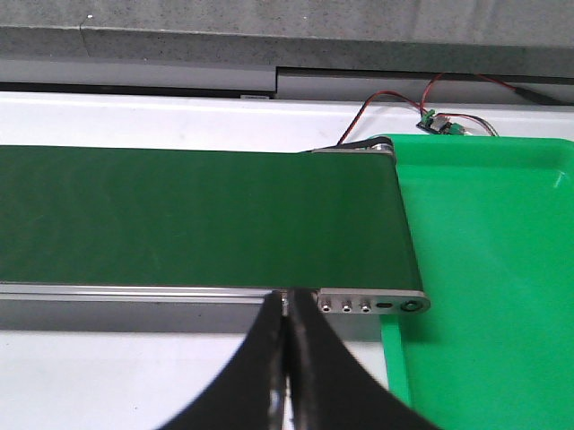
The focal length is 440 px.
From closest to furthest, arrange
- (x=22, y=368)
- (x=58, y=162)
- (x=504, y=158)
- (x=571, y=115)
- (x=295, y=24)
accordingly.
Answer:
(x=22, y=368), (x=58, y=162), (x=504, y=158), (x=295, y=24), (x=571, y=115)

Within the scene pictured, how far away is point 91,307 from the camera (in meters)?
0.330

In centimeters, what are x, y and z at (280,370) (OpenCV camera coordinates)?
(-0.1, 2.8, 7.6)

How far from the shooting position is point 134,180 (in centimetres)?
38.3

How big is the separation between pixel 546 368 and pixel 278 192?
0.250 m

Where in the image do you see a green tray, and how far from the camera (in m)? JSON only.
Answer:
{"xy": [494, 268], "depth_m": 0.406}

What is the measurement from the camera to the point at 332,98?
1.924 ft

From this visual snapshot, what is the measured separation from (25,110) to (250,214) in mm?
369

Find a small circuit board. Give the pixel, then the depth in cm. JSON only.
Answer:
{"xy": [436, 121], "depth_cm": 54.3}

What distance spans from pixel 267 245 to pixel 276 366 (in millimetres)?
259

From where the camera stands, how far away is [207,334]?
363 mm

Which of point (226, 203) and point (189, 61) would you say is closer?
point (226, 203)

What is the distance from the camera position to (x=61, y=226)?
348mm

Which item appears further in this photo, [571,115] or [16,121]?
[571,115]

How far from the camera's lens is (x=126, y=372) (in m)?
0.339

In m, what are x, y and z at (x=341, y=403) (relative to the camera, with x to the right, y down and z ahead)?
(0.008, 0.029, 0.066)

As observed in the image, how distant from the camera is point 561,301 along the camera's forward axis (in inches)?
15.09

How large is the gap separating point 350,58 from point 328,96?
0.070 metres

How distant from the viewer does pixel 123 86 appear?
0.581 meters
